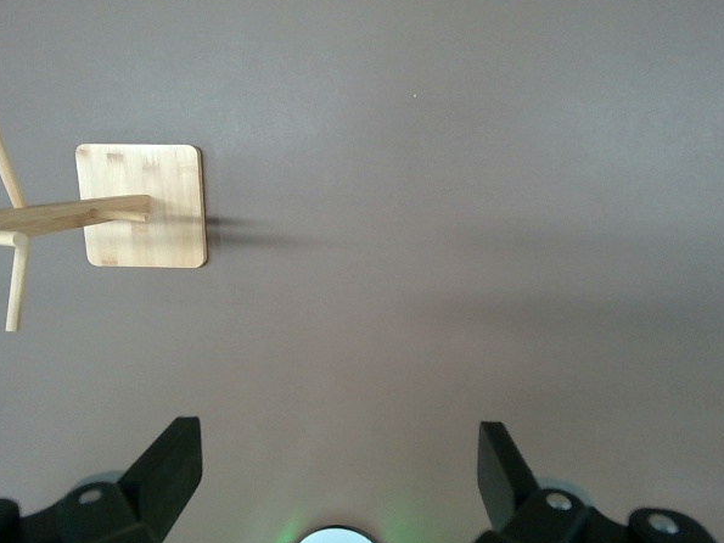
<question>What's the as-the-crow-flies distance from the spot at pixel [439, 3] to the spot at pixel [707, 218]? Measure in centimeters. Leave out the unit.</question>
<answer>44.1</answer>
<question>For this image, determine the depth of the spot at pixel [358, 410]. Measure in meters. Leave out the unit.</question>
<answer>0.677</answer>
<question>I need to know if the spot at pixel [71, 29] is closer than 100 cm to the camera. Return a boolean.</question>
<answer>true</answer>
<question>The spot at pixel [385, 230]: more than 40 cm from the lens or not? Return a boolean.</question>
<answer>true</answer>
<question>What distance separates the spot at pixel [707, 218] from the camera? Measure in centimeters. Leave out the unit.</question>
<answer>60.2</answer>
